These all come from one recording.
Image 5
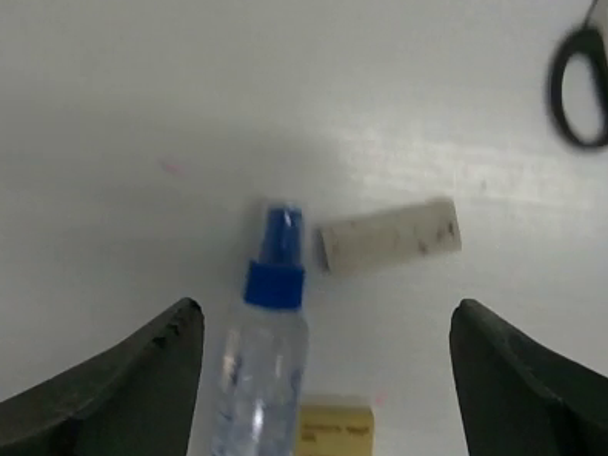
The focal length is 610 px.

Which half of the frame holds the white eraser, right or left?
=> right
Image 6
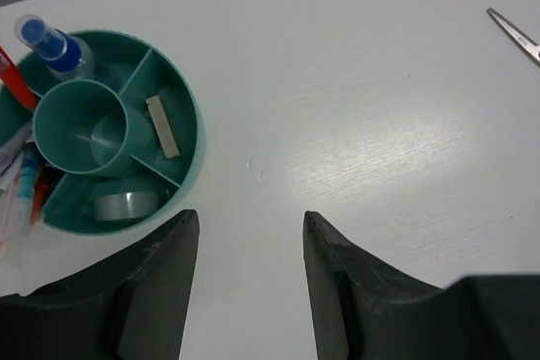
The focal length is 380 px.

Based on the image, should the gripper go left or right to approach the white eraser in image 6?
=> left
